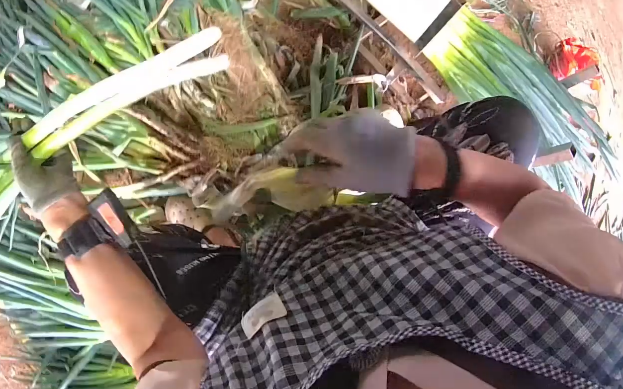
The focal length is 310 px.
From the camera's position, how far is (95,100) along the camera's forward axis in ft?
0.934

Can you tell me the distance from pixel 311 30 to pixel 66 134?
76.2 centimetres

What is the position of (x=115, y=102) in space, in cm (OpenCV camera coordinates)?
(-23.5, -11.1, 30.1)

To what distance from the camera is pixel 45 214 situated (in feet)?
0.835

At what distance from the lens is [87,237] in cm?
27.9

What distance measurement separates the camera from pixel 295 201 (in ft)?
2.114

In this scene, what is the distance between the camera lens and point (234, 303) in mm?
397

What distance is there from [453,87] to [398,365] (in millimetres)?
666

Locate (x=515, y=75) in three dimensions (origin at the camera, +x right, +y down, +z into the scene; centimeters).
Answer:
(56.7, -29.2, 63.8)

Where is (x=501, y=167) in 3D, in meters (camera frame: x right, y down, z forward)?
(0.224, -0.025, 0.305)

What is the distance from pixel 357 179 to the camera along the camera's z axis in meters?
0.298

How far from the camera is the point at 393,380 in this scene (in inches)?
6.81

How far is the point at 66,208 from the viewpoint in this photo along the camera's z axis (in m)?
0.264

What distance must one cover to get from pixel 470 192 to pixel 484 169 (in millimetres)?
31

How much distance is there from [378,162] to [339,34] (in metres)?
0.713

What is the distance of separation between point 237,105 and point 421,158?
22.02 inches

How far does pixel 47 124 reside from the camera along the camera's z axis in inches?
10.29
